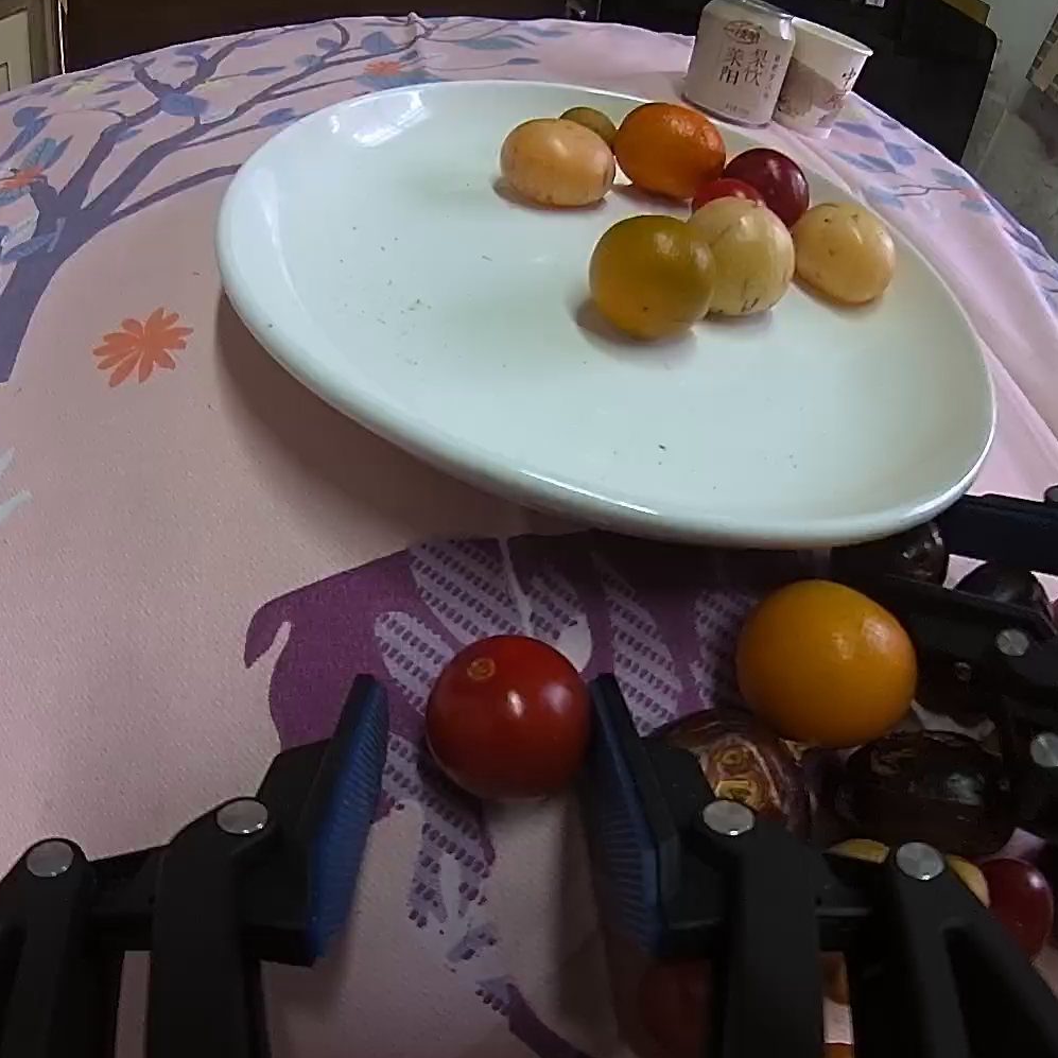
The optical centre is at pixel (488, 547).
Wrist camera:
**Question:** Along the camera axes (x forward, y left, z up), how far is the paper cup from the camera in each direction? Give signed values in centimeters.
**Answer:** [31.8, -23.7, 32.3]

**Question:** Provide the 3D position vector of the big orange mandarin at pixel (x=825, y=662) in the camera's frame, axes x forward, y left, z up, in centimeters.
**Answer:** [11.1, -6.6, -2.4]

